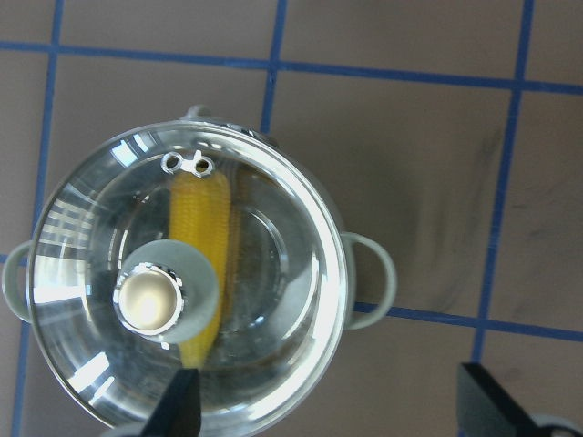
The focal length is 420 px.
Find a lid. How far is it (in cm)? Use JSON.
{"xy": [241, 231], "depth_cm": 33.7}
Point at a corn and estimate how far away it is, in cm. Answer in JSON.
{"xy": [199, 200], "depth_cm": 33.0}
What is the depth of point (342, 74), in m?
0.413
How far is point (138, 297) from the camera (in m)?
0.244
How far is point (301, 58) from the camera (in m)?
0.417
